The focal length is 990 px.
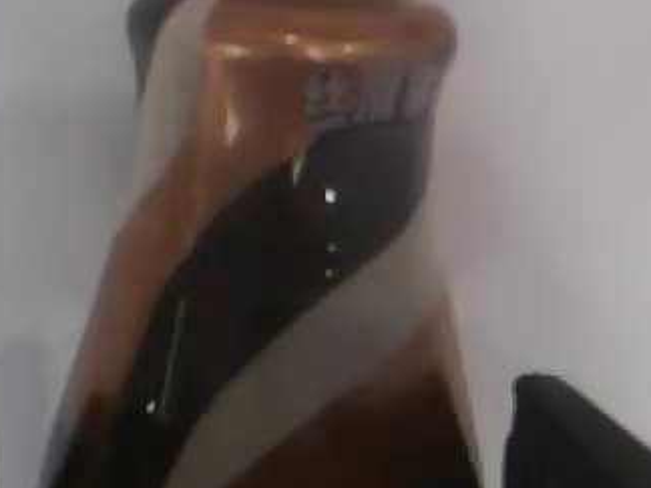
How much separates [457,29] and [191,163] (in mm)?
56

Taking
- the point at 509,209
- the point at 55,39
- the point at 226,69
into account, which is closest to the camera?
the point at 226,69

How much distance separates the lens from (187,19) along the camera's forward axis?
0.100m

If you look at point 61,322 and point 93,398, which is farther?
point 61,322

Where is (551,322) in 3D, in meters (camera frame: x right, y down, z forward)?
(0.035, 0.012, 0.160)

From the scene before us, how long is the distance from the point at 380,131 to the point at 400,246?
1.3 centimetres

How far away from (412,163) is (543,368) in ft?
0.214

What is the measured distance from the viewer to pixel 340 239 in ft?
0.341

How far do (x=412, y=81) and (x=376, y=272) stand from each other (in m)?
0.021

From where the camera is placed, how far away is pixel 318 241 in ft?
0.338

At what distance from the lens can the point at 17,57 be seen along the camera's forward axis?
13.3 centimetres

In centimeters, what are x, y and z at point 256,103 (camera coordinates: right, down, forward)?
(-0.7, -1.4, 9.9)

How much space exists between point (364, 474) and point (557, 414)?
22mm

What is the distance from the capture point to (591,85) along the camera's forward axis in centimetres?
14.9

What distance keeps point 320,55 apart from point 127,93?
0.047 meters

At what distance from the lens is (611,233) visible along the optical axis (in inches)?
6.20

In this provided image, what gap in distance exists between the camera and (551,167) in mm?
152

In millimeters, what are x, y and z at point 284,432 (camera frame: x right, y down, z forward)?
(-4, 19, 103)

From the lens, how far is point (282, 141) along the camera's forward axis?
0.100 meters

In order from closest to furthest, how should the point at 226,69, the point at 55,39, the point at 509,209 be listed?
the point at 226,69 → the point at 55,39 → the point at 509,209

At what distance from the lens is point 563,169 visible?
153 millimetres

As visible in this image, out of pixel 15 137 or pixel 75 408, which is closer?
pixel 75 408

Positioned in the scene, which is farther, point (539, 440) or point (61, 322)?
point (61, 322)
